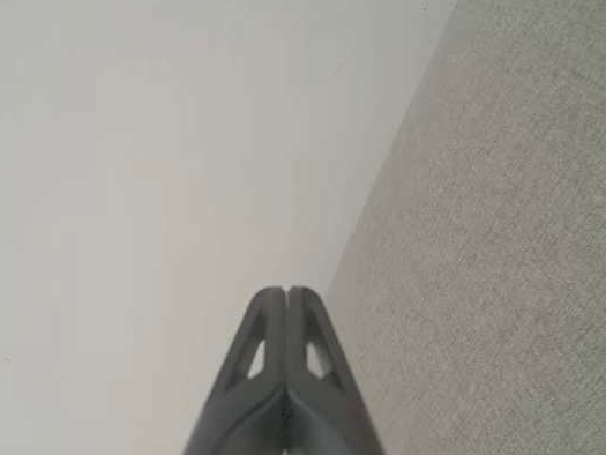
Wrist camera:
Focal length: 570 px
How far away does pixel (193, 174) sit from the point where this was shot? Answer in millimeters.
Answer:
566 millimeters
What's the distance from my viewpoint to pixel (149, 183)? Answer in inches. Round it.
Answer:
22 inches
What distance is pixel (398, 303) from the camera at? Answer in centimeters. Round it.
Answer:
33 centimeters
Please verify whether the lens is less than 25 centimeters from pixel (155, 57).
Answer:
No
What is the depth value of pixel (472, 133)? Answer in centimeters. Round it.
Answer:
30 centimeters
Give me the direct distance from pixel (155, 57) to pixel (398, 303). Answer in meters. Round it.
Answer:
0.33 meters
